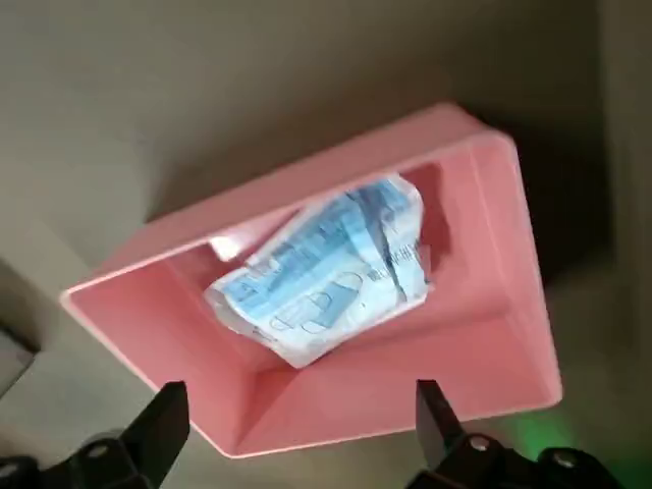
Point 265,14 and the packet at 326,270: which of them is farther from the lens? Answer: The packet at 326,270.
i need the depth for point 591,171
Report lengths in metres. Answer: 0.304 metres.
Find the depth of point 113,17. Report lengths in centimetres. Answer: 27.3 centimetres.
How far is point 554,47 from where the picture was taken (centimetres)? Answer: 26.0 centimetres.
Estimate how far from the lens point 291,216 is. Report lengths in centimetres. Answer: 35.2 centimetres.
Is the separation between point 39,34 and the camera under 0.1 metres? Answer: No.
